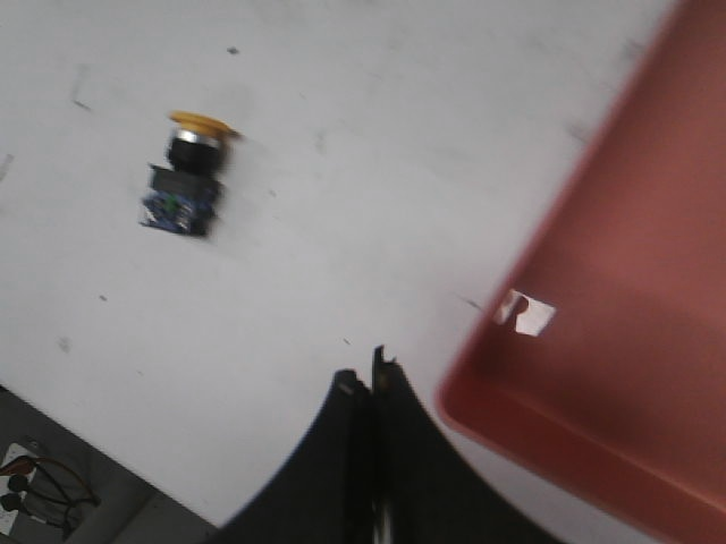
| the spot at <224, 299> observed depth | 37.3 cm |
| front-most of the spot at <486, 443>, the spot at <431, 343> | the spot at <486, 443> |
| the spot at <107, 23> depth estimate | 39.9 cm |
